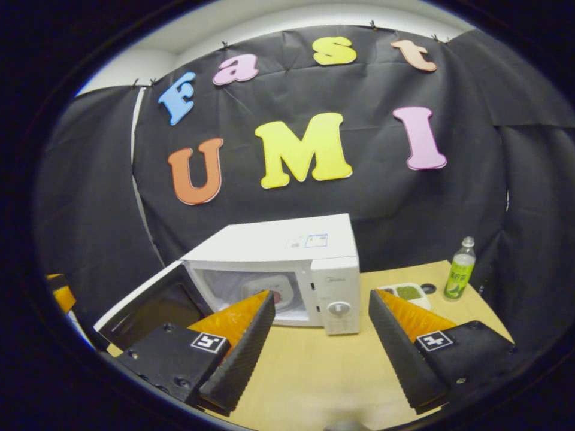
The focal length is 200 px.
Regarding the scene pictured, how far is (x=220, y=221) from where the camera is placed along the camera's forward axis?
2.600ft

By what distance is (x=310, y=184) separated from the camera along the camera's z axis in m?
0.69

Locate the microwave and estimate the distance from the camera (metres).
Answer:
[288,245], 0.410 metres

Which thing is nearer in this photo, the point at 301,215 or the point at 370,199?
the point at 370,199

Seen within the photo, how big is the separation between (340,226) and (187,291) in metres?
0.45

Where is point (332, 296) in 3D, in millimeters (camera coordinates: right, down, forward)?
(79, 173, 321)

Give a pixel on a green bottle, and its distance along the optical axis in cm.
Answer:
[459,269], 30.1 cm

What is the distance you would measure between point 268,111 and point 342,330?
0.85 m

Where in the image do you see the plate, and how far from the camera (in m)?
[281,288], 0.498 m

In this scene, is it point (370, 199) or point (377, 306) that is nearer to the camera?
point (377, 306)

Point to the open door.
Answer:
[147, 305]

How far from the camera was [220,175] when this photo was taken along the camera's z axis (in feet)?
2.49

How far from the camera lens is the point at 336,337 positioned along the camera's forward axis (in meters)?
0.36

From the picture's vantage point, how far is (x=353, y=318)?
0.33m

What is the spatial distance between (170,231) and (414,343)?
3.035 ft

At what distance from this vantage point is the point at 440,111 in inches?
17.49

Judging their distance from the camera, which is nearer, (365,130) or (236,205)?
(365,130)

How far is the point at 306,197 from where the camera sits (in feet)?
2.33

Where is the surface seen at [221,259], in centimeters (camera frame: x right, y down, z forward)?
(-14.7, 10.8, 39.5)

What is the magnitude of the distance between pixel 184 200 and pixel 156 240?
0.878 feet

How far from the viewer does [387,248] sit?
2.176ft
